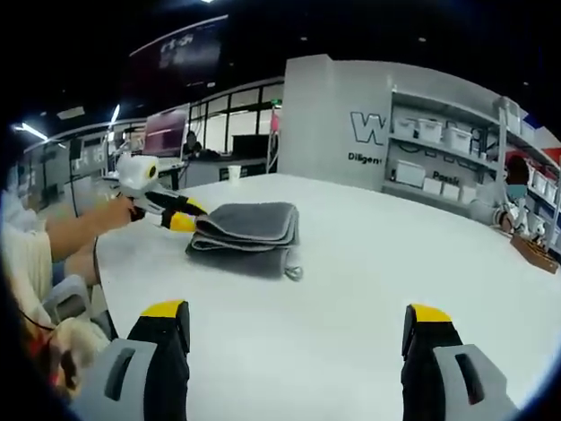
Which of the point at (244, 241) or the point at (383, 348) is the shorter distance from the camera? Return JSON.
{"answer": "point at (383, 348)"}

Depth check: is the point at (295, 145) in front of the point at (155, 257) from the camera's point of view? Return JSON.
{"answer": false}

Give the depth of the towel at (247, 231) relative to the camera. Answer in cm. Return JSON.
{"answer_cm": 29.8}

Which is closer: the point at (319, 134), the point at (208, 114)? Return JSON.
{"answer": "point at (319, 134)"}

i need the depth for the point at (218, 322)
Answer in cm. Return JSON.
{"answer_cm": 19.0}

